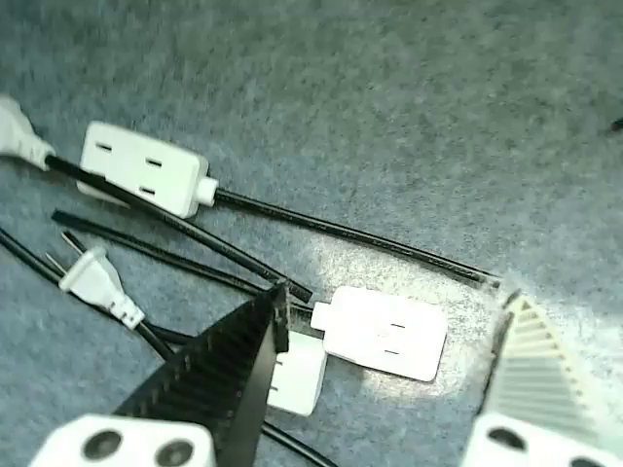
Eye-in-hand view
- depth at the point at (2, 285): 9 in
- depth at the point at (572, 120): 7 in
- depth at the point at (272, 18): 8 in
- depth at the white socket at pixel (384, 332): 8 in
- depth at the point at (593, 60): 7 in
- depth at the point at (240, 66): 8 in
